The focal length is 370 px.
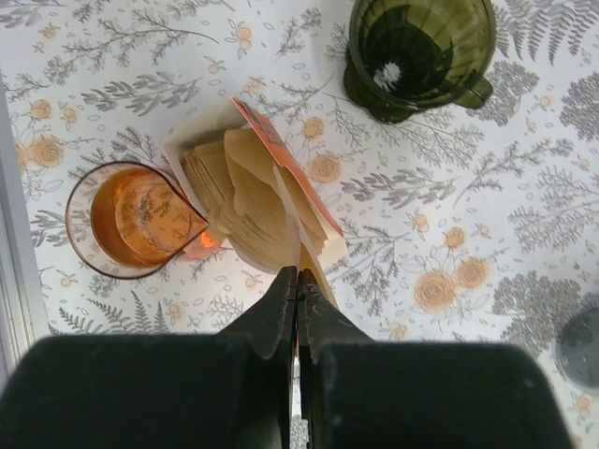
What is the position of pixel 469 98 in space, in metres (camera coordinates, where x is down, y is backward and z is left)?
(-0.100, -0.281, -0.131)

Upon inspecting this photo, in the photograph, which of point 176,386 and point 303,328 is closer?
point 176,386

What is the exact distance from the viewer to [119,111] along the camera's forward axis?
13.21 inches

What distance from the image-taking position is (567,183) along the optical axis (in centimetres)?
35.2

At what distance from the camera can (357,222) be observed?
0.35m

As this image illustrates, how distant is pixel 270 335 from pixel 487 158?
340 mm

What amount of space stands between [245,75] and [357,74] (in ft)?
0.33

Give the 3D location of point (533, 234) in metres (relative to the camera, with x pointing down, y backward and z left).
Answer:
(0.006, -0.355, -0.229)

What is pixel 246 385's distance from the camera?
40 millimetres

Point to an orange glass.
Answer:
[136,220]

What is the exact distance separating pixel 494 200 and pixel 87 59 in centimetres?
40.5

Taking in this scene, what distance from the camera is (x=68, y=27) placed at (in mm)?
329

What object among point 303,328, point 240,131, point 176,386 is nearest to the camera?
point 176,386

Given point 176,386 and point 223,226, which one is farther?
point 223,226

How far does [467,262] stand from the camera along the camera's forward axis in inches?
14.01

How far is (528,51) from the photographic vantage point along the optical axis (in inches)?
13.44

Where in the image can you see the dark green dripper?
(418,47)

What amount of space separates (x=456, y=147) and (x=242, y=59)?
21.7 centimetres

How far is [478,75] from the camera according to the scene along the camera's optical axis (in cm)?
25.9
